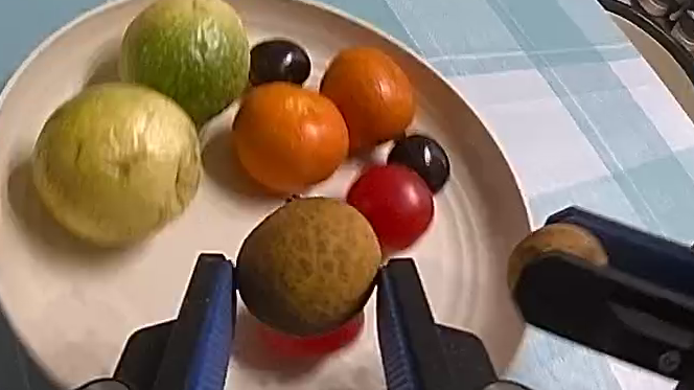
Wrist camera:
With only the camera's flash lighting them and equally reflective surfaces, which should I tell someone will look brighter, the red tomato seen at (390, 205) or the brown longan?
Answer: the brown longan
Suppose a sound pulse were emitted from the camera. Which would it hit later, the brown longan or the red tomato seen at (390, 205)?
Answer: the red tomato
